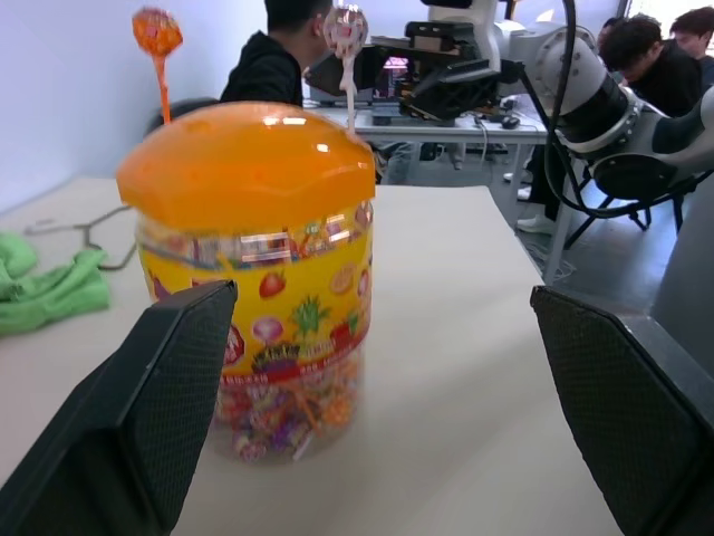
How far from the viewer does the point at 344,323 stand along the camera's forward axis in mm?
230

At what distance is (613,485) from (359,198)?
0.157 metres

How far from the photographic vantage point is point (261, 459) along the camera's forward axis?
281 mm

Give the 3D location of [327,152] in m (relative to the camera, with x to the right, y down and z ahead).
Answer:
(-0.013, -0.053, 0.200)

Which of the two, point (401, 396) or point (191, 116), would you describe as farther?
point (401, 396)

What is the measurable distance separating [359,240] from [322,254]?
21 millimetres

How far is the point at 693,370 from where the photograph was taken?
6.3 cm

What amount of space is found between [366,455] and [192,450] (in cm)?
23.5

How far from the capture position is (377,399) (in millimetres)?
329

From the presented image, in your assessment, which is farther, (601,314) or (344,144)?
(344,144)

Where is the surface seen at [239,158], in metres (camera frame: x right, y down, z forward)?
(-0.052, -0.049, 0.196)

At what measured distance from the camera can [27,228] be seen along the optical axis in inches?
23.95

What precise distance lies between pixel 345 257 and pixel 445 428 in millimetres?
165

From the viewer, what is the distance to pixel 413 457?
286 mm

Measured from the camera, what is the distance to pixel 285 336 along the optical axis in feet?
0.729

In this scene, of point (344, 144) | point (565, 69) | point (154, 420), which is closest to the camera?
point (154, 420)

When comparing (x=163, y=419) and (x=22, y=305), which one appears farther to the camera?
(x=22, y=305)

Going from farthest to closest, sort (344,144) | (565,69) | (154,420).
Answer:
(565,69) → (344,144) → (154,420)

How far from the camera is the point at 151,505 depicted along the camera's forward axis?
0.062 metres

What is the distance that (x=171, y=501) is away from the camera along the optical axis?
6.6 cm

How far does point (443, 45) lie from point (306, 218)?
18.1 cm

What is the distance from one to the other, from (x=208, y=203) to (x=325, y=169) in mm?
54

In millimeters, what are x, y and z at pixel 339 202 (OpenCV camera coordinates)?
(-8, -30, 201)
